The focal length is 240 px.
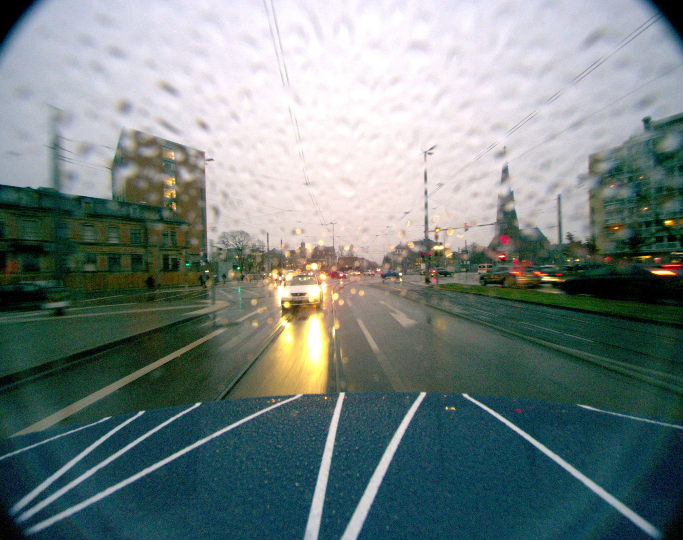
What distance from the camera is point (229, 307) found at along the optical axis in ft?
41.2

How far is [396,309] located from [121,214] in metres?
48.3

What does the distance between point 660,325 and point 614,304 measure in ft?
12.3

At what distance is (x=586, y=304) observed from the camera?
8.92m

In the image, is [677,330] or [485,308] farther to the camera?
[485,308]

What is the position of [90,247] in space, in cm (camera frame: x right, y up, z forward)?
(-3711, 366, 3529)

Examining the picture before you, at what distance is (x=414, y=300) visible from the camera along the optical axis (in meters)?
12.3

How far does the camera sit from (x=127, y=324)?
27.8 ft

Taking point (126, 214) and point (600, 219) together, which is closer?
point (126, 214)

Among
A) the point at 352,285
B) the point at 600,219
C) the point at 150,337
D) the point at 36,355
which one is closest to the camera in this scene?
the point at 36,355

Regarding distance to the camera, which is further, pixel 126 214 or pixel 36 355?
pixel 126 214

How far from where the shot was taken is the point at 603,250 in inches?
1807

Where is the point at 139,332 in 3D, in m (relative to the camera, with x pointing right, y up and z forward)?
(-6.08, -1.77, 7.17)

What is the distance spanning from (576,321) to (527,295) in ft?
18.1

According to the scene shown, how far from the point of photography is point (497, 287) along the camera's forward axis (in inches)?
620

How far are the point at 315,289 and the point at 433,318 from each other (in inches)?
204

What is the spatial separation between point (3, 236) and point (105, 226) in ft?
39.0

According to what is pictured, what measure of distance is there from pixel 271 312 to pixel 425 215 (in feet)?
65.8

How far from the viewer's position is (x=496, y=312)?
8680 millimetres

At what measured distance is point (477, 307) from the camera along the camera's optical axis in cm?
951

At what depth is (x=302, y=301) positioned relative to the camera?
1004 cm

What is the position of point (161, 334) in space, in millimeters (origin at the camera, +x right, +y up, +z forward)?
(-5524, -1863, 7289)

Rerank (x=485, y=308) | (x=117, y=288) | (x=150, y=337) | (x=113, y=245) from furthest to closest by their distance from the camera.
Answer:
(x=113, y=245) → (x=117, y=288) → (x=485, y=308) → (x=150, y=337)
